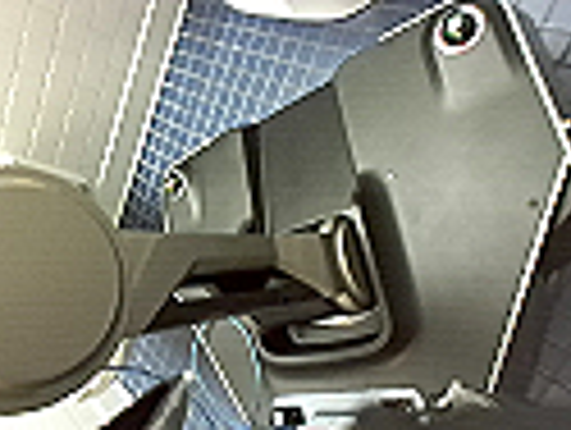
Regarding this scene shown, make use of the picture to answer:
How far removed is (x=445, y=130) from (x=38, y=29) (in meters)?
1.00

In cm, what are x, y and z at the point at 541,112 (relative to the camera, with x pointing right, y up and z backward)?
(27.6, 11.1, -45.7)

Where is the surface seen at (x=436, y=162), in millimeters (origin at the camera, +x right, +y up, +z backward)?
(184, 64, -508)

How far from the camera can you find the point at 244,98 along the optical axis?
1.07 metres

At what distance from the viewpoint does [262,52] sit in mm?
1045

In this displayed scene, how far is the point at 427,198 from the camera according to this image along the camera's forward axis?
0.51 metres

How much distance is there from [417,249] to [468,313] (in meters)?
0.09

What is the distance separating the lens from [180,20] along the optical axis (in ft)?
4.03

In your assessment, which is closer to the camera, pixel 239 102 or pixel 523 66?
pixel 523 66

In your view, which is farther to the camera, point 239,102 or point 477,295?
point 239,102

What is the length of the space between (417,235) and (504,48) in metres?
0.24

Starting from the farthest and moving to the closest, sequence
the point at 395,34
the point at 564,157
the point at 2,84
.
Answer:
1. the point at 2,84
2. the point at 395,34
3. the point at 564,157

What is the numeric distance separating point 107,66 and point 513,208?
44.10 inches

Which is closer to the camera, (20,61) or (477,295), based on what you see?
(477,295)

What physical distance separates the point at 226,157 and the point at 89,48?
2.206 feet

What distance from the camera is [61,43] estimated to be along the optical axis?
1.01 meters

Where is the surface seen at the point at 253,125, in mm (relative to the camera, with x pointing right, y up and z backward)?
(-61, 168, -752)

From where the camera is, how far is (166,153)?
1.25 metres

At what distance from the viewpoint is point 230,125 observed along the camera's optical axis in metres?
1.10

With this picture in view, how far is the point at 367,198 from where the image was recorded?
1.813 ft

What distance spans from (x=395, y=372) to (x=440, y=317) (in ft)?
0.29

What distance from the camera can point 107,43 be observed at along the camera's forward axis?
111.3cm

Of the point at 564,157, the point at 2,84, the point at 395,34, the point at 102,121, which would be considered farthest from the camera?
the point at 102,121
